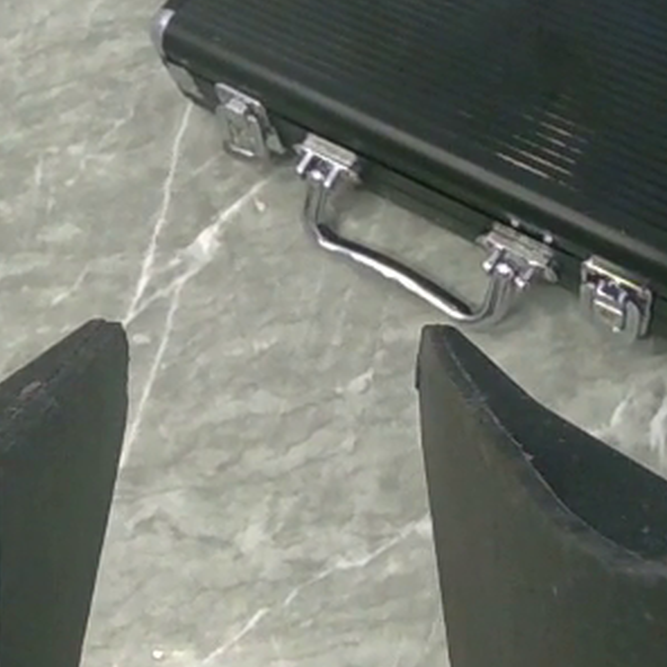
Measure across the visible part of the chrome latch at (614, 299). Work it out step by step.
Physical span ≈ 3.0 cm
Edges: (583, 281), (651, 320)
Span in pixels = √((651 - 583)² + (320 - 281)²) = 78 px
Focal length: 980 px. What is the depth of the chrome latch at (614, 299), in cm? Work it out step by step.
Distance from the camera = focal length × physical span / span in pixels = 980 × 3.0 / 78 = 37.7 cm
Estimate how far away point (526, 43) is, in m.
0.404
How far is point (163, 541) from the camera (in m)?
0.411
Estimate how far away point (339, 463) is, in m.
0.409
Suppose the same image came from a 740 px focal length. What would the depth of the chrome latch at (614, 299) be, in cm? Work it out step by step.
Distance from the camera = focal length × physical span / span in pixels = 740 × 3.0 / 78 = 28.5 cm
